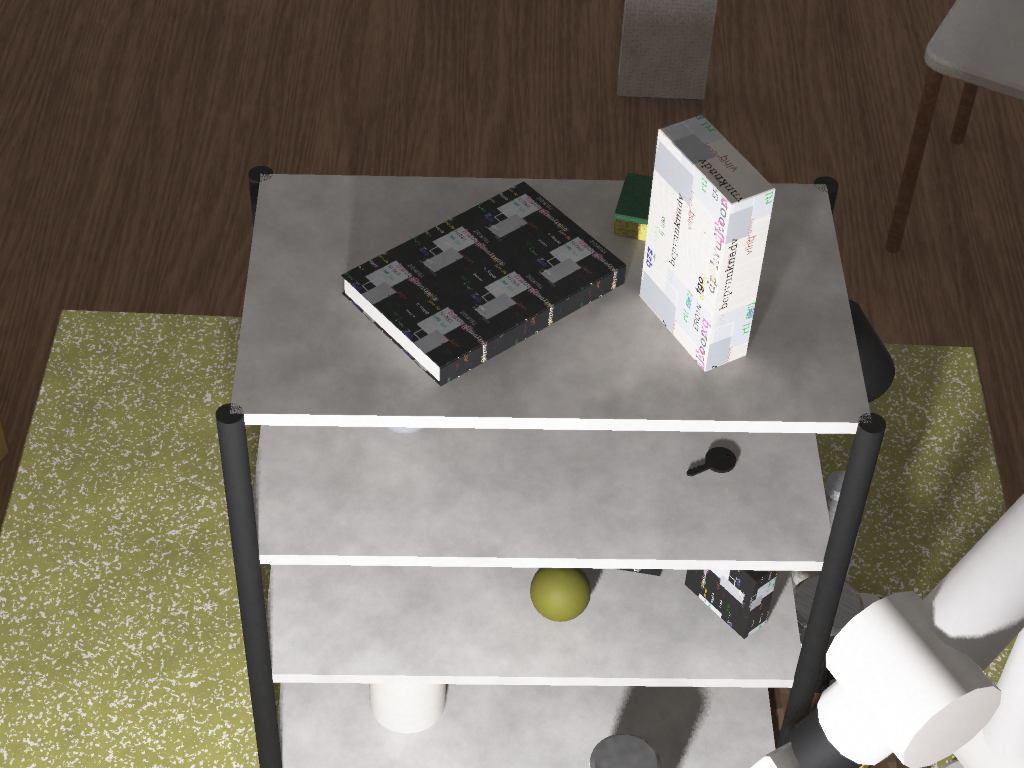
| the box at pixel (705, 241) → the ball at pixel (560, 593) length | 0.4 m |
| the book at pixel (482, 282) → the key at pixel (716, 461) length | 0.3 m |
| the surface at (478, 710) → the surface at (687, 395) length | 0.6 m |
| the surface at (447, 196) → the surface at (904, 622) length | 0.6 m |
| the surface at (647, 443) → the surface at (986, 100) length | 2.5 m |
